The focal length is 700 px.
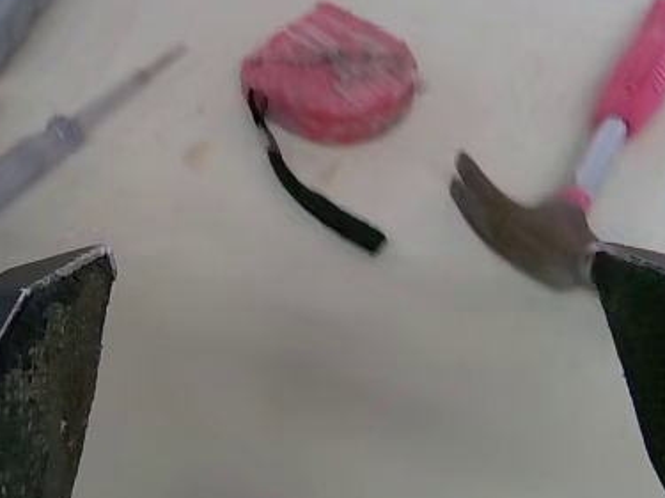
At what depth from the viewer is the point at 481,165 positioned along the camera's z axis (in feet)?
0.871

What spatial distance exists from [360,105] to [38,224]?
0.397 feet

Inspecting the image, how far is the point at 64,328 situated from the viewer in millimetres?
80

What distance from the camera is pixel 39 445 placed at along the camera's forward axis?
0.235 ft

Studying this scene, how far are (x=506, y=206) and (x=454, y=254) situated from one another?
0.080 feet

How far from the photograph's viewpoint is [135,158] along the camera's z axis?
0.834 ft

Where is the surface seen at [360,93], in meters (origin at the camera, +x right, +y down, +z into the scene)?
(0.010, -0.058, 0.259)

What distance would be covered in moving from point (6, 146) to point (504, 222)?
0.181 metres

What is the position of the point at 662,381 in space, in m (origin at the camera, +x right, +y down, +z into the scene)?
(0.039, 0.016, 0.086)

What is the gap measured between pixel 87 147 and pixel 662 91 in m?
0.220

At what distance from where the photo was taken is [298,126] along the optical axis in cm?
25.7

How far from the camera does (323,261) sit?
0.228m

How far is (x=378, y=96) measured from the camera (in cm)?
26.0

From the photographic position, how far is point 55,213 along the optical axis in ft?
0.766

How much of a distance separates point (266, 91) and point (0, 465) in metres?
0.209

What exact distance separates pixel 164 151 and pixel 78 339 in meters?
0.181

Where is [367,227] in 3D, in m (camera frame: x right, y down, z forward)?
(0.011, -0.007, 0.231)

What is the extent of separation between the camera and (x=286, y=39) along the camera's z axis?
27.2cm
